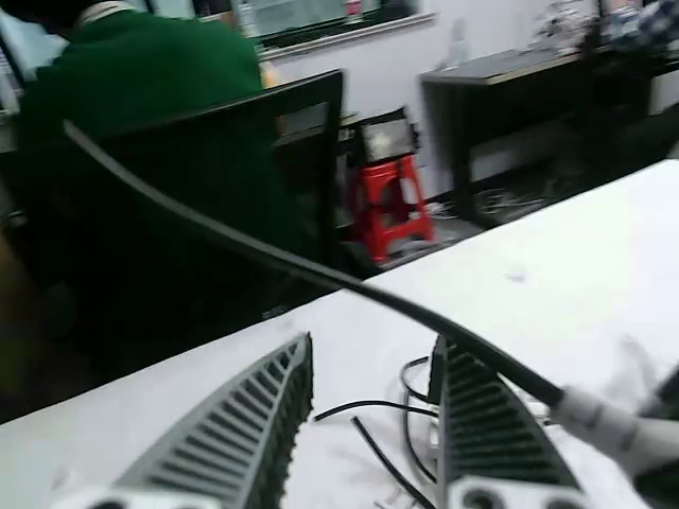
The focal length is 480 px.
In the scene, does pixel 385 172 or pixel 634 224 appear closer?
pixel 634 224

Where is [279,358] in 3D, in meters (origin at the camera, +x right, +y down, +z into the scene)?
(-0.014, 0.025, 0.113)

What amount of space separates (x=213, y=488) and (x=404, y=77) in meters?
2.574

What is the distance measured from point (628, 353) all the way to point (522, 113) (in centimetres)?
221.6

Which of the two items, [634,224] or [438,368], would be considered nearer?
[438,368]

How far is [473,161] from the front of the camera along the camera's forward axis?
2504 millimetres

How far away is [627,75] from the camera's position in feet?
6.644

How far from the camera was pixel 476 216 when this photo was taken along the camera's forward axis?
235.8 centimetres

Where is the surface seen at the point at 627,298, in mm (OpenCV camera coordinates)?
(261, 40, 438)

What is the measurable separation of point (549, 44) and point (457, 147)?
63.0 centimetres

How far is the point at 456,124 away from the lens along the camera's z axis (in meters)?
2.352

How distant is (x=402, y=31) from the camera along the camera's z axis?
2.363m

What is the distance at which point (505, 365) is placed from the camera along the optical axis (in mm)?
106

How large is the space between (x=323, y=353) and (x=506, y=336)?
0.568 ft

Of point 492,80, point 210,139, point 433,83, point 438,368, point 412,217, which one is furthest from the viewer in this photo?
point 433,83

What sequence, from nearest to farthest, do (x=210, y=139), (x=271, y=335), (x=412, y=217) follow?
(x=271, y=335) < (x=210, y=139) < (x=412, y=217)

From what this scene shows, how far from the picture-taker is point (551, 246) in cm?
54.7

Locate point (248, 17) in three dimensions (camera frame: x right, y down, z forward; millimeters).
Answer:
(-418, -1082, 2192)

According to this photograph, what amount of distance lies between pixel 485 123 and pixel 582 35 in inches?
20.93

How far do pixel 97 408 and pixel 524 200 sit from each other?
225.8 cm

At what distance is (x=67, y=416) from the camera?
0.485 meters

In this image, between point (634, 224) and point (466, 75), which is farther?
point (466, 75)

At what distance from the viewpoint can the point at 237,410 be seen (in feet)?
0.310
